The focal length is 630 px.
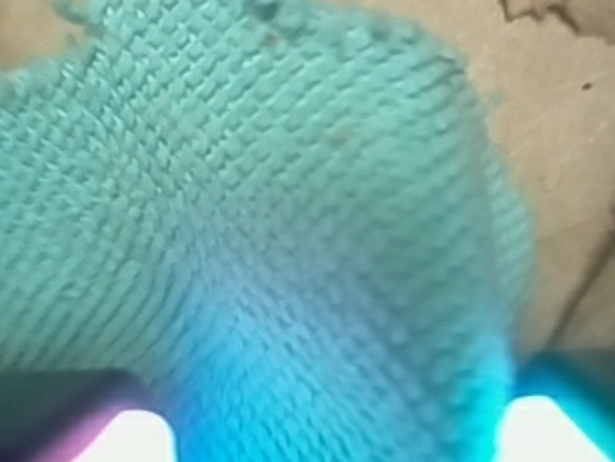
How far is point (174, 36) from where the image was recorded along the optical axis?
75 mm

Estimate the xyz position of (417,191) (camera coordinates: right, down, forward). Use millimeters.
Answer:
(13, -5, 74)

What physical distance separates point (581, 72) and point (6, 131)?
78mm

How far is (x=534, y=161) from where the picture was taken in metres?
0.086

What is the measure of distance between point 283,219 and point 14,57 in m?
0.047

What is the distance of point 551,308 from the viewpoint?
0.087 meters

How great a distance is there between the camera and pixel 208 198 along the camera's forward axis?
3.05 inches

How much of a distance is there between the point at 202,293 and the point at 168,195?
0.043ft

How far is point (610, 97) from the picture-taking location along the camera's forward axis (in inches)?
3.34

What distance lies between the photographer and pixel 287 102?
2.93 inches

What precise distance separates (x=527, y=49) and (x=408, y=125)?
0.083 feet

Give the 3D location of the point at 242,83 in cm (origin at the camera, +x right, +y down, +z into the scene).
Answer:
(-0.8, -1.8, 7.5)

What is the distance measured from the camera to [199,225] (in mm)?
78

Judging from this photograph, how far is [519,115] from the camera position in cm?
8.6

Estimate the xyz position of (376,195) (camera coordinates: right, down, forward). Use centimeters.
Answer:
(0.8, -0.4, 7.4)

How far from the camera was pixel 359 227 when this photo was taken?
0.245ft

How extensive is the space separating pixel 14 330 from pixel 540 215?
0.072m

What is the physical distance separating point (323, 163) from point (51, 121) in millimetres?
35
